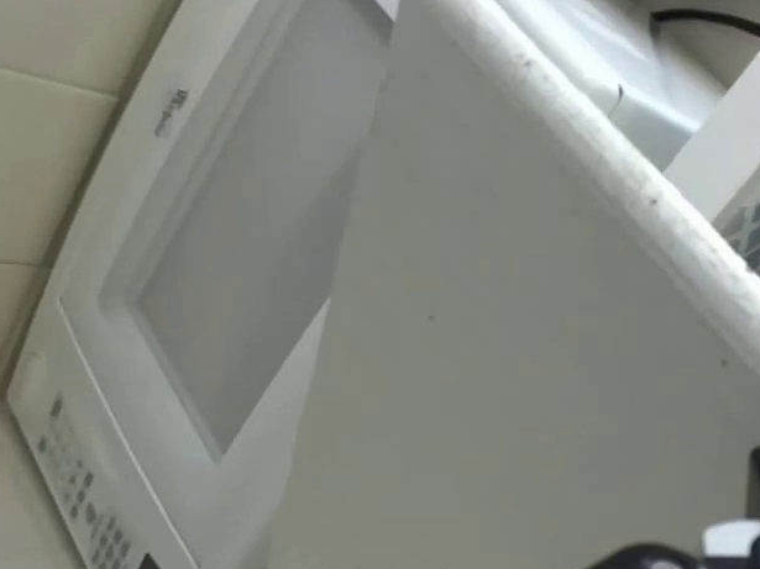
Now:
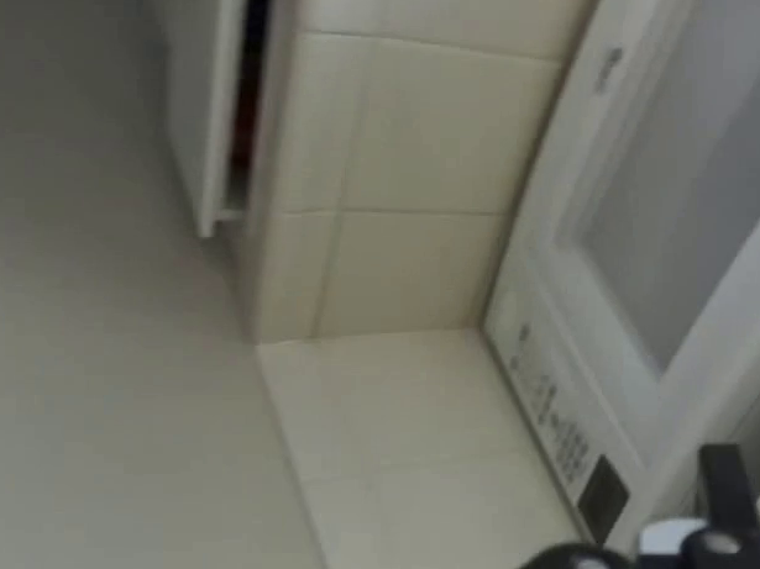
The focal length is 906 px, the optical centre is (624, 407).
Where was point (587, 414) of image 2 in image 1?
[131, 505]
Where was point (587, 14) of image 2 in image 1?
[149, 49]
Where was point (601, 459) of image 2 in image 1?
[145, 560]
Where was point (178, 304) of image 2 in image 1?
out of view
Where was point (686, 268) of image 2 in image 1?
[254, 341]
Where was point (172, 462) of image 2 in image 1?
out of view
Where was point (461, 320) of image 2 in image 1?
out of view
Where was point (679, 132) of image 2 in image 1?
[250, 191]
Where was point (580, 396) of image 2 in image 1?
[123, 484]
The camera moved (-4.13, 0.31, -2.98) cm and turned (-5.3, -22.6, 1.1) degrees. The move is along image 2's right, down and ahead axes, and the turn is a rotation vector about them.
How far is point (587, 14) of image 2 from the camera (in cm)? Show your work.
Same point in image 1: (149, 49)
Lens distortion: small
Without the rotation = (149, 49) rotated by (5.3, 22.6, -1.1) degrees = (528, 1)
Parallax in x = 528 − 587 = -59 px
Pixels from centre = 528 − 624 = -96 px
Depth = (focal length × move right − pixels from centre × move ahead) ÷ parallax = (906 × (-4.13) − (-96) × (-2.98)) ÷ (-59) = (-3741.78 − 286.08) ÷ (-59) = -4027.86 ÷ (-59) = 68.3 cm
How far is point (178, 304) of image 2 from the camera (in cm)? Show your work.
Same point in image 1: out of view, so can't triangulate
Estimated depth ≈ 78.3 cm
